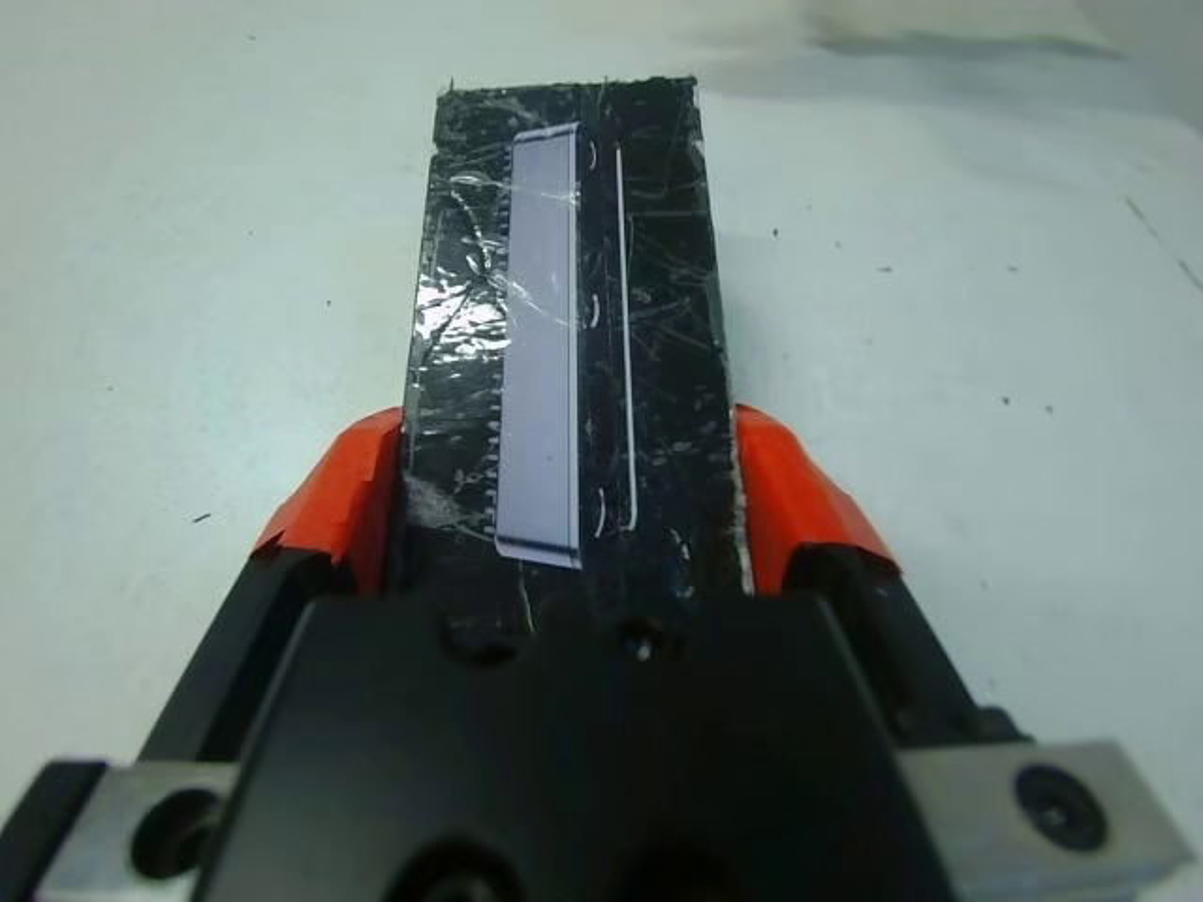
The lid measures 6.0 cm across.
